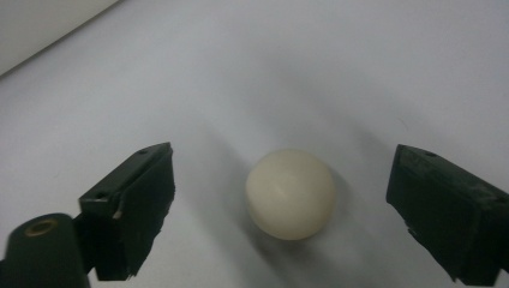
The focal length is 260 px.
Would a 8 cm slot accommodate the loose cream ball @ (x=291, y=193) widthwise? yes
